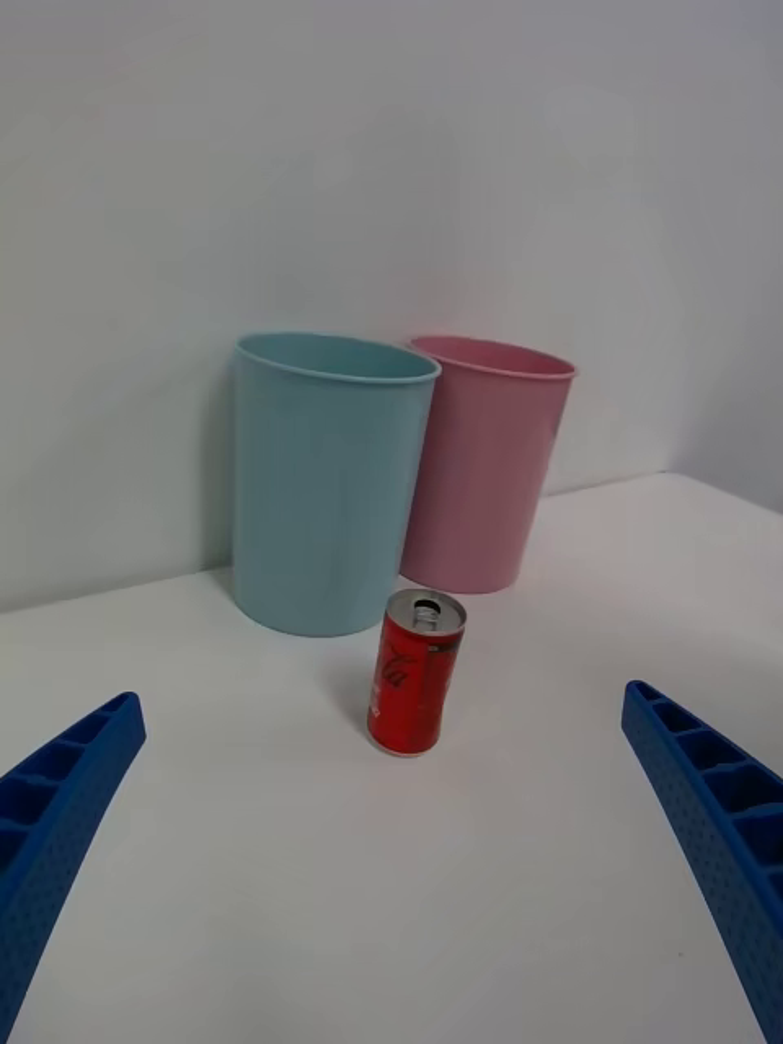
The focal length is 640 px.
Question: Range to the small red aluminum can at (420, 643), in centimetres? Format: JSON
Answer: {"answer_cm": 38.7}

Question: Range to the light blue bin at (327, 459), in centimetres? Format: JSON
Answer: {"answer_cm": 47.1}

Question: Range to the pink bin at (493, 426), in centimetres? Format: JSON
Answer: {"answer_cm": 55.9}

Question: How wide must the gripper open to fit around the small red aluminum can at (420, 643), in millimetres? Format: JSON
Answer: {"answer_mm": 47}

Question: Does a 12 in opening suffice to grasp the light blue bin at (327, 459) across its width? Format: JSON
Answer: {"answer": true}

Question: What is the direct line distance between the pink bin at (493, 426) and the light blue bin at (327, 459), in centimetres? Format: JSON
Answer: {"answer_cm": 16.7}

